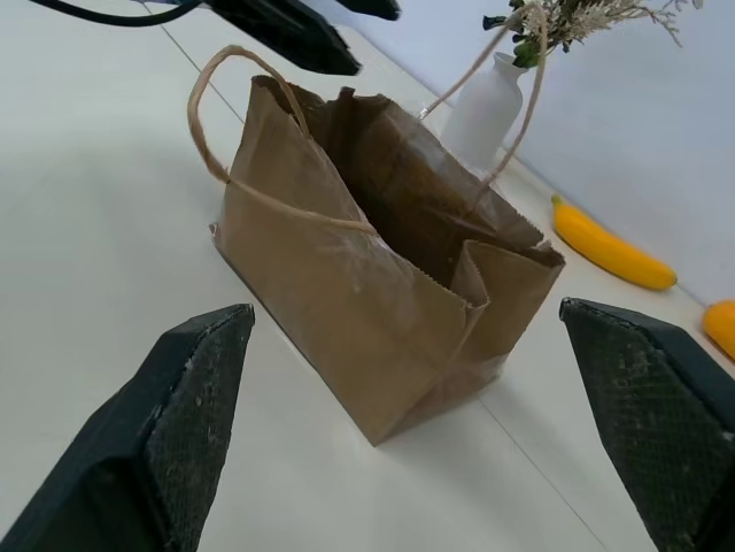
Which of the two, the spot at 425,449 or the spot at 183,328, is further from the camera?
Answer:
The spot at 425,449
Which is farther out, the spot at 693,305 or the spot at 641,389?
Answer:
The spot at 693,305
Between the spot at 408,130 and the spot at 357,330, which is at greater depth?
Answer:
The spot at 408,130
Estimate how far from the lens the spot at 227,337 is. No need to be exact. Spell it out.
Answer:
Nine centimetres
Can you estimate how far the spot at 183,328 is from the spot at 693,305? No need to be exact. Spell it out.
Answer:
Sixty-eight centimetres
Report the point-to-point distance between the spot at 408,130 and the spot at 357,330. No need to be exact. Spell it out.
Answer:
Thirteen centimetres
